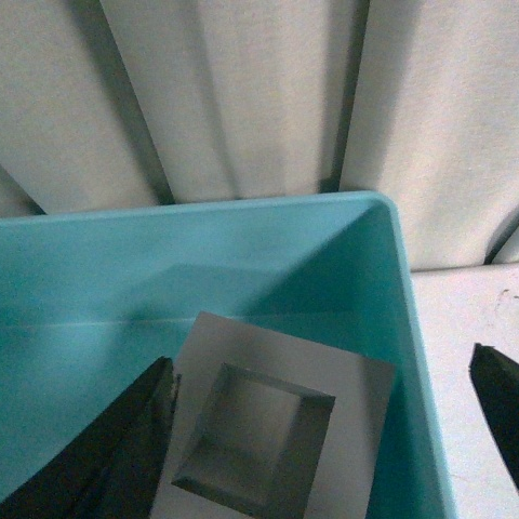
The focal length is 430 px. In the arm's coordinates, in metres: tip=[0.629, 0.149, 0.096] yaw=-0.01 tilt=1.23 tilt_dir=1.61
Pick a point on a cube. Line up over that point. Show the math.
Cube: pixel (269, 434)
Spot straight below the gripper: (318, 457)
Offset right in the picture ≈ -0.018 m
Offset up in the picture ≈ 0.010 m
Picture right, in the arm's axes = (cos(yaw), sin(yaw)) = (cos(-0.01), sin(-0.01)) = (1.000, -0.010)
Picture up, in the arm's axes = (-sin(yaw), cos(yaw)) = (0.010, 1.000)
Move = offset right · picture right + offset up · picture up = -0.018 · (1.000, -0.010) + 0.010 · (0.010, 1.000) = (-0.018, 0.010) m
Goal = tip + move = (0.629, 0.149) + (-0.018, 0.010) = (0.611, 0.159) m
Distance to move = √((-0.018)² + 0.010²) = 0.021 m
Already lined up (within 0.02 m)? 0.021 ≥ 0.02, so no
